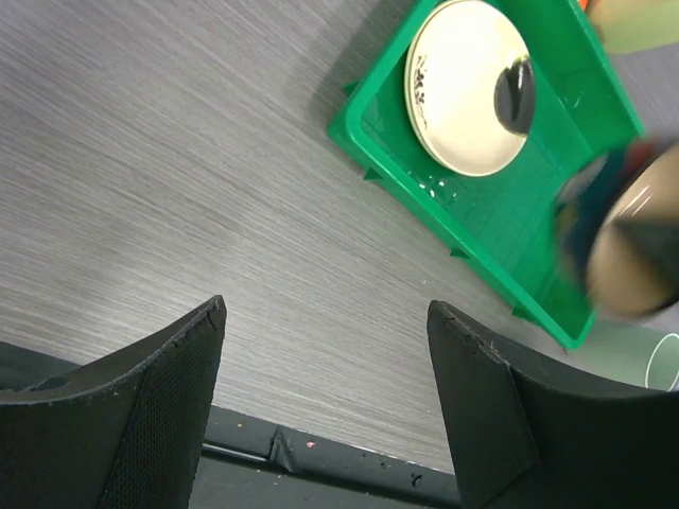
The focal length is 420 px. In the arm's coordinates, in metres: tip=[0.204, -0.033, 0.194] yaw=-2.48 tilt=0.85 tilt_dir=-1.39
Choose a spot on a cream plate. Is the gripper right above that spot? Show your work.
Cream plate: at (465, 45)
Going straight down, the gripper lands at: (217, 249)
Error right in the picture ≈ 0.226 m
Error up in the picture ≈ 0.176 m
Picture right, in the arm's axes = (cos(yaw), sin(yaw)) = (cos(-2.48), sin(-2.48)) = (-0.789, -0.614)
Picture up, in the arm's axes = (-sin(yaw), cos(yaw)) = (0.614, -0.789)
Move = error right × picture right + error up × picture up = 0.226 × (-0.789, -0.614) + 0.176 × (0.614, -0.789) = (-0.070, -0.278) m
Target = tip + move = (0.204, -0.033) + (-0.070, -0.278) = (0.134, -0.311) m
Distance to move = √((-0.070)² + (-0.278)²) = 0.287 m
Lined up (within 0.02 m)? 0.287 ≥ 0.02, so no
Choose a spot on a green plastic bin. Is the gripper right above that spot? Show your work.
Green plastic bin: at (493, 220)
Going straight down, the gripper lands at: (217, 249)
Error right in the picture ≈ 0.288 m
Error up in the picture ≈ 0.014 m
Picture right, in the arm's axes = (cos(yaw), sin(yaw)) = (cos(-2.48), sin(-2.48)) = (-0.789, -0.614)
Picture up, in the arm's axes = (-sin(yaw), cos(yaw)) = (0.614, -0.789)
Move = error right × picture right + error up × picture up = 0.288 × (-0.789, -0.614) + 0.014 × (0.614, -0.789) = (-0.219, -0.188) m
Target = tip + move = (0.204, -0.033) + (-0.219, -0.188) = (-0.015, -0.221) m
Distance to move = √((-0.219)² + (-0.188)²) = 0.289 m
Lined up (within 0.02 m)? 0.289 ≥ 0.02, so no
